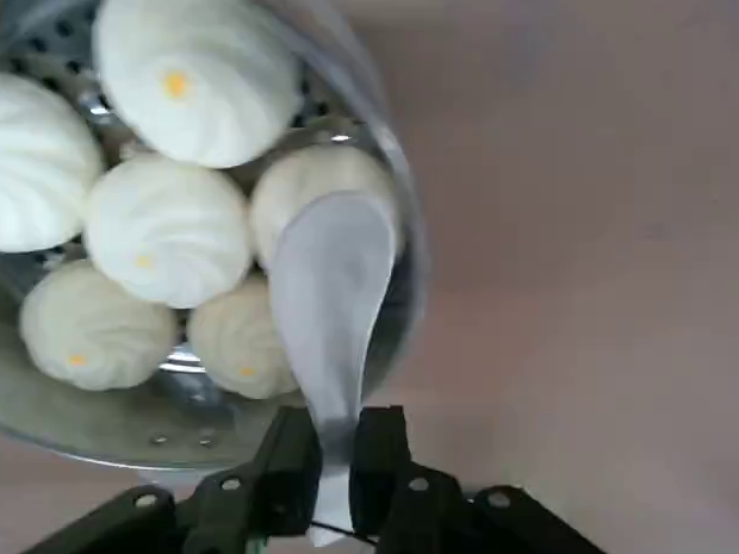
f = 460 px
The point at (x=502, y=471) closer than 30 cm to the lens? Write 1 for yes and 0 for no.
0

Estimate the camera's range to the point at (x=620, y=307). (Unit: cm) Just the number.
48.5

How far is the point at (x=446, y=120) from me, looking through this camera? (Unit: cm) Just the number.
36.5

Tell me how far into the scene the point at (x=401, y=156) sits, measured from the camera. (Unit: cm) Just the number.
16.4

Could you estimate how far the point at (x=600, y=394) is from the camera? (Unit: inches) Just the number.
22.0

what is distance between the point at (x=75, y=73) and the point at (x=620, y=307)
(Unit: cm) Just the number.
50.1

